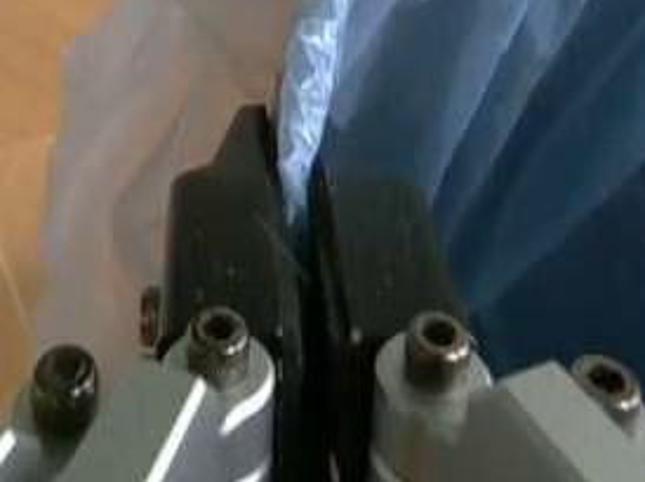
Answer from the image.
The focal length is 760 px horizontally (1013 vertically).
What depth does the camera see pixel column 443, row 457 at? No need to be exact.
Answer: 3 in
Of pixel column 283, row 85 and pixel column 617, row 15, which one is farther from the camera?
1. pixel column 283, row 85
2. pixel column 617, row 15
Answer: 2. pixel column 617, row 15
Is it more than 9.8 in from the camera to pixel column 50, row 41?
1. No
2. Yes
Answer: 2. Yes
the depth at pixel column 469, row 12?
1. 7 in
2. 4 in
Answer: 1. 7 in
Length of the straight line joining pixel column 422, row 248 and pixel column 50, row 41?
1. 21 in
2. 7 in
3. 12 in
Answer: 1. 21 in
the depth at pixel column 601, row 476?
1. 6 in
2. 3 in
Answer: 2. 3 in
